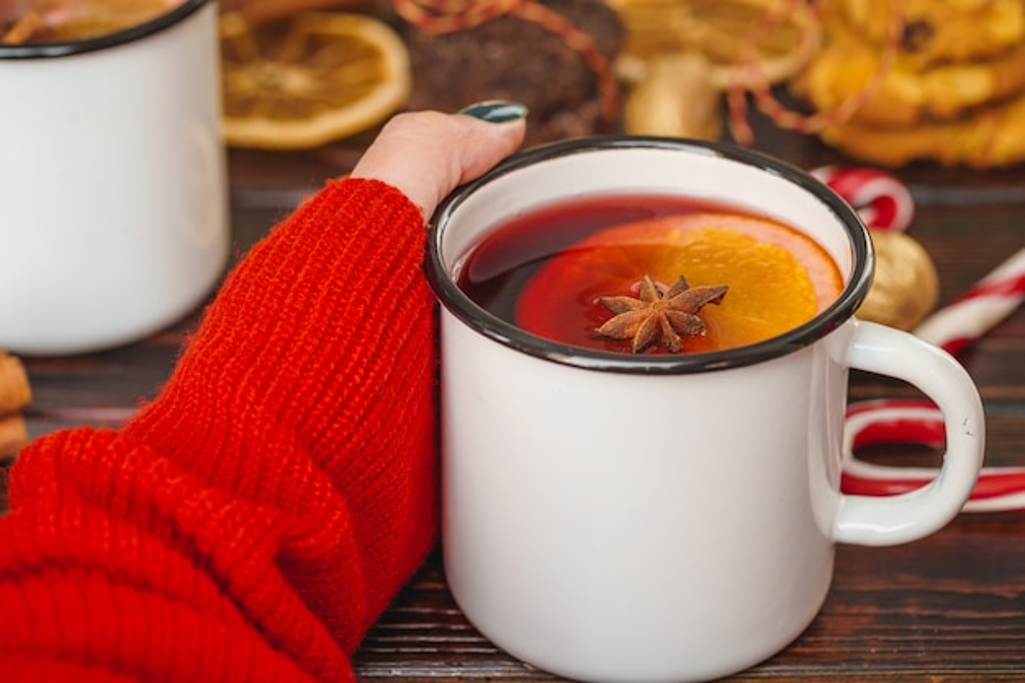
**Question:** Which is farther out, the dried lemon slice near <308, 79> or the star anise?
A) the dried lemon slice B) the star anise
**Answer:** A)

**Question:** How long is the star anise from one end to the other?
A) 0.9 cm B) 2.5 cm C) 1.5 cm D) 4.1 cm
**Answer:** B)

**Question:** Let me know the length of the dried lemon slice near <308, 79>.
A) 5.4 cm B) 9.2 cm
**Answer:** A)

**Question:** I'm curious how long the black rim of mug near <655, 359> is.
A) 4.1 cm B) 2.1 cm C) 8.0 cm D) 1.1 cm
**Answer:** C)

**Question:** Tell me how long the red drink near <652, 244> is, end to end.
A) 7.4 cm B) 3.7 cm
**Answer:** A)

